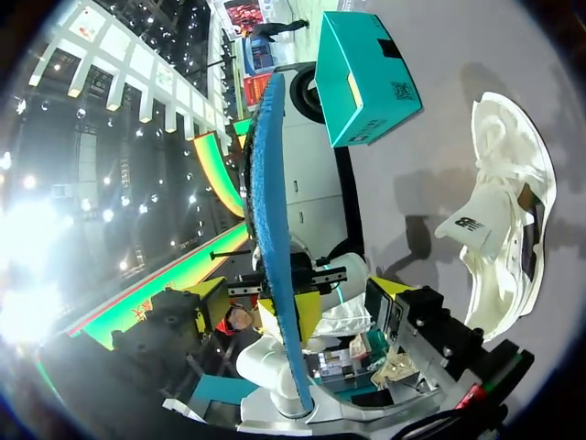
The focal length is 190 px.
I want to know how far the teal box near 366,73 is from the camera.
0.28 meters
